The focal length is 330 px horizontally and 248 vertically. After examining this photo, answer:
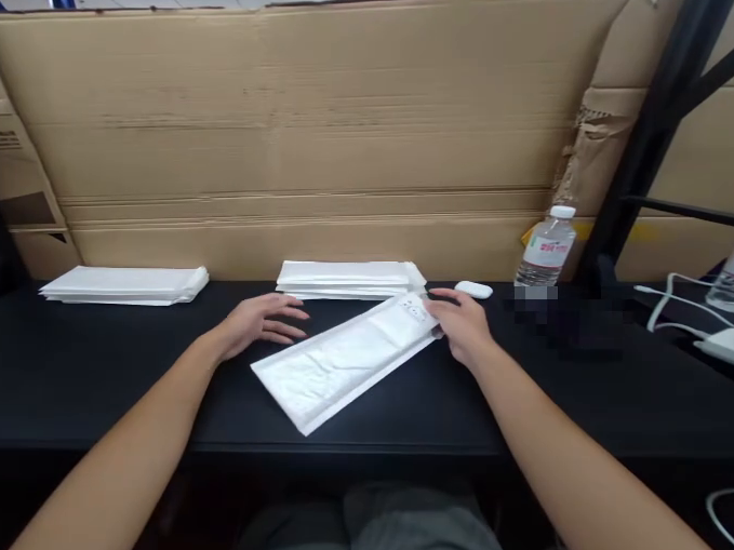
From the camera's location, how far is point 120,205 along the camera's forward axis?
0.539 meters

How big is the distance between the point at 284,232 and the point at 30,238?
1.646 feet

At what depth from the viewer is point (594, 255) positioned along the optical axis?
27.49 inches

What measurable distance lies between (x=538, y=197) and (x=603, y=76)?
25.2 centimetres

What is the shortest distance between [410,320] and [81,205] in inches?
25.02

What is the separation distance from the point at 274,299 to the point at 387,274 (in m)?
0.221

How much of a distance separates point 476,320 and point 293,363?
0.236m

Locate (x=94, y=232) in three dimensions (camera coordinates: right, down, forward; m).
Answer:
(-0.534, -0.104, 0.564)

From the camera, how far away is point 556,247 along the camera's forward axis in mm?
617

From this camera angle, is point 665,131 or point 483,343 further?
point 665,131

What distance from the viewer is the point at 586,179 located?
0.611 meters

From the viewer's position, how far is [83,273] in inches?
21.54

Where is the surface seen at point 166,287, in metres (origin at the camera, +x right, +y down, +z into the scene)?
(-0.347, 0.030, 0.537)

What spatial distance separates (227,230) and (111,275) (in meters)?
0.231

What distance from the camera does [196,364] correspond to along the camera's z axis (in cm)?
36.5

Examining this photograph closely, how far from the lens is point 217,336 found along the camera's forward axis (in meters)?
0.391

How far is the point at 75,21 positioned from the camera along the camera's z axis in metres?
0.339

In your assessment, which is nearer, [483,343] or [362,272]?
[483,343]

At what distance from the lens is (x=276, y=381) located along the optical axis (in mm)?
387

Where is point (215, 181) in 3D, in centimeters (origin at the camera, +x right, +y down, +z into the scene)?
(-27.7, -22.3, 54.3)
